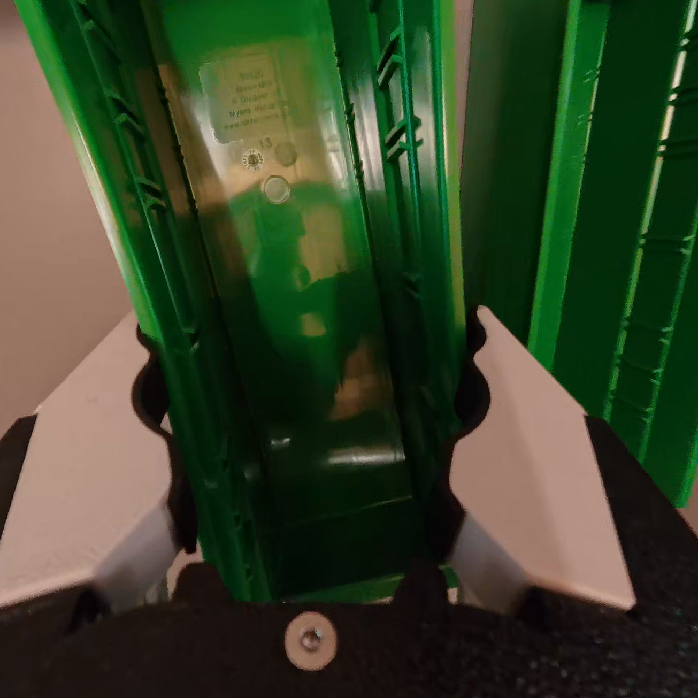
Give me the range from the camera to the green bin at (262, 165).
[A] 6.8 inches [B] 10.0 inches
A

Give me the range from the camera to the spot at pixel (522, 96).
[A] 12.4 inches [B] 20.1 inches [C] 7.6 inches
C

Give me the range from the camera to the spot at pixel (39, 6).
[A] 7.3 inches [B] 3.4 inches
B

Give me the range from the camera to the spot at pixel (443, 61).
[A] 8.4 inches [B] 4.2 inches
B

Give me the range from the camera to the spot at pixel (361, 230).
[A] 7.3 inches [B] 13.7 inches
A

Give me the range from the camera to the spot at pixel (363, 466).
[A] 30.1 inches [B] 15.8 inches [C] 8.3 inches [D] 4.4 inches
C

